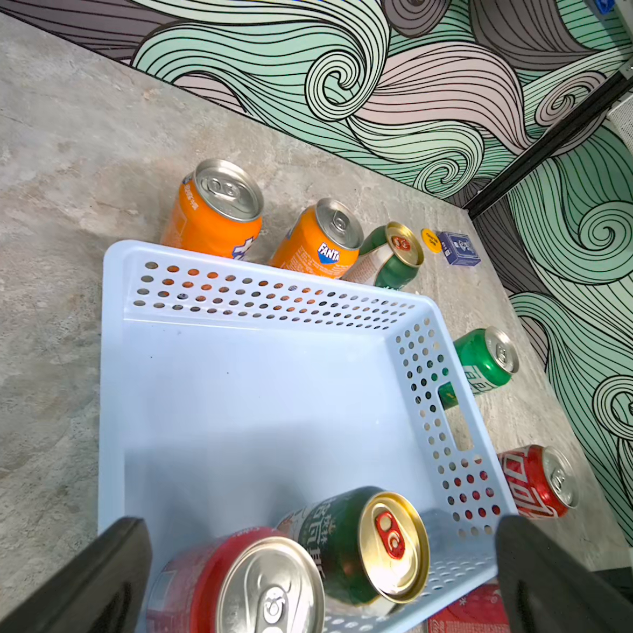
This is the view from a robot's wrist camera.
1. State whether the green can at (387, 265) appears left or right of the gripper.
right
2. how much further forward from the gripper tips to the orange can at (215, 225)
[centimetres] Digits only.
20.2
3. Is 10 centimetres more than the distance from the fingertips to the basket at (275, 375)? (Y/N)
N.
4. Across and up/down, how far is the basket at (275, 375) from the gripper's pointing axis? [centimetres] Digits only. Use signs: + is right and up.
[-4.4, -10.8]
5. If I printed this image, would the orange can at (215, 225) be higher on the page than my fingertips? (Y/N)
Y.
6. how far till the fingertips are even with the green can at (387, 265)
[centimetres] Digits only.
29.5
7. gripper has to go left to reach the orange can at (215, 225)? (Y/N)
Y.
